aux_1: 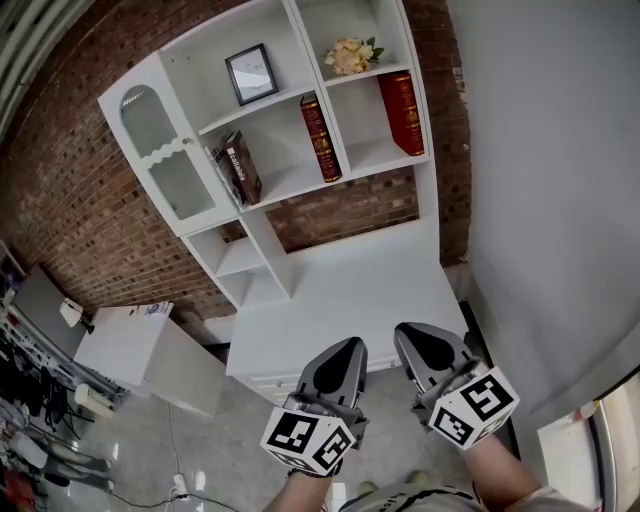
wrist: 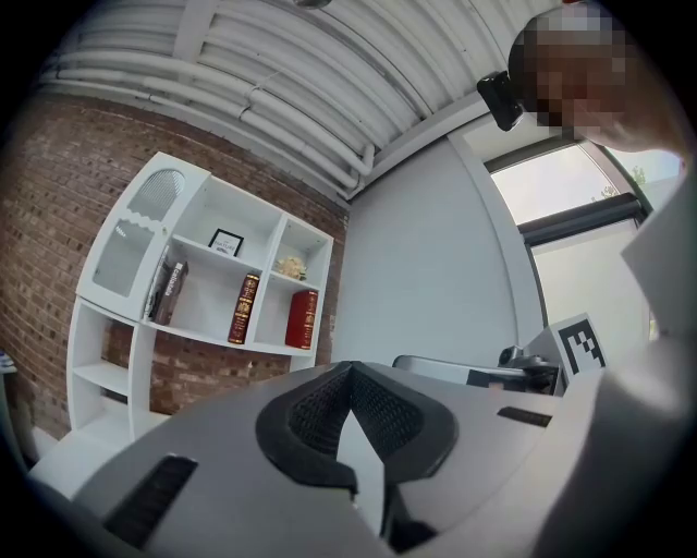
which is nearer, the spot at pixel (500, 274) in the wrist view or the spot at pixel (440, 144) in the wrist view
the spot at pixel (500, 274) in the wrist view
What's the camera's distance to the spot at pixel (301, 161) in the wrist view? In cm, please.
roughly 108.7 cm
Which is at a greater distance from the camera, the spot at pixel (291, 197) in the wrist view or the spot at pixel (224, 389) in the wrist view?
the spot at pixel (291, 197) in the wrist view
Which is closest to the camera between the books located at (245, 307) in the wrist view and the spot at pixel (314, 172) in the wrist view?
the books located at (245, 307) in the wrist view
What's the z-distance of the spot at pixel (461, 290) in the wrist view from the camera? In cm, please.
roughly 63.6 cm
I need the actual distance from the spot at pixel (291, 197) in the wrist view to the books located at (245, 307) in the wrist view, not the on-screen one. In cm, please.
roughly 94.9 cm
